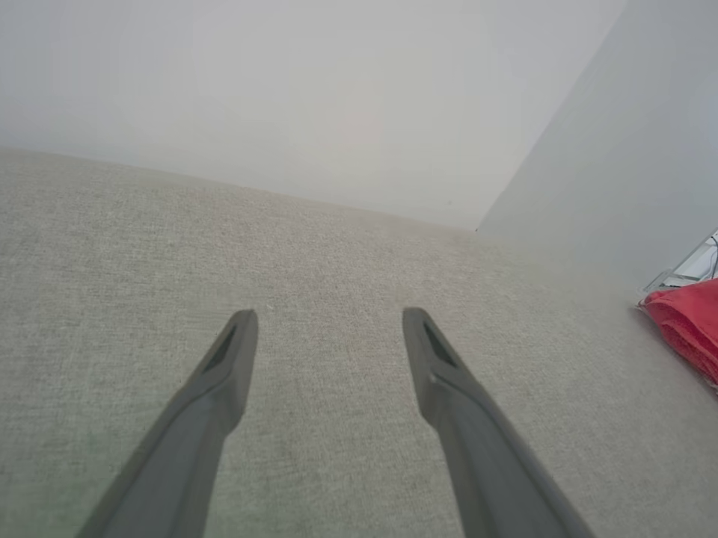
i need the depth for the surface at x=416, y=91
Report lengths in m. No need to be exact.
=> 0.56
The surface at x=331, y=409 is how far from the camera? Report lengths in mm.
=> 175
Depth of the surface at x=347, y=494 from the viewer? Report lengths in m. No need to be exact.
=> 0.15
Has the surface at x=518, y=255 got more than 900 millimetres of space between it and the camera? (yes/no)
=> no
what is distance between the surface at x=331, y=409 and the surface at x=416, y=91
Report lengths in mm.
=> 515
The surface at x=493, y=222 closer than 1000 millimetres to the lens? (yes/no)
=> yes
